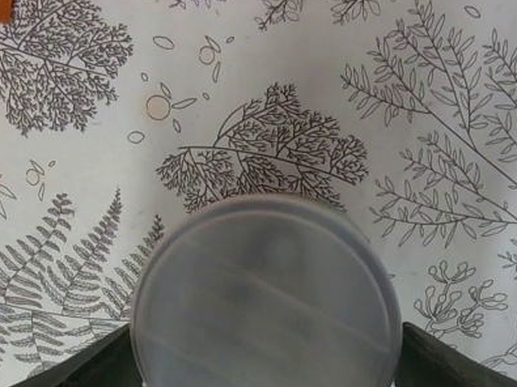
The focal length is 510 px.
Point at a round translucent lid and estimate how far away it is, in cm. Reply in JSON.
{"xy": [266, 324], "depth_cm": 12.9}
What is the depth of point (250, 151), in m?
0.186
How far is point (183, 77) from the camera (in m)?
0.184
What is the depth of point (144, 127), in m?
0.189
